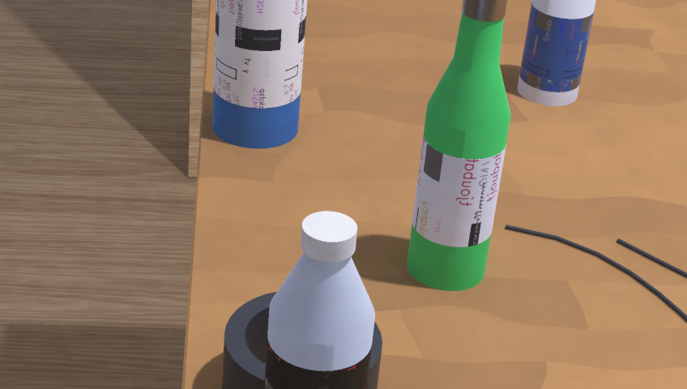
the bottle seen at 321,313 camera depth:
73.1 cm
depth reading for the surface at 549,44:
124.2 cm
nearest pick (the surface at 605,352, the surface at 238,156):
the surface at 605,352
distance camera to the surface at 373,294:
99.7 cm
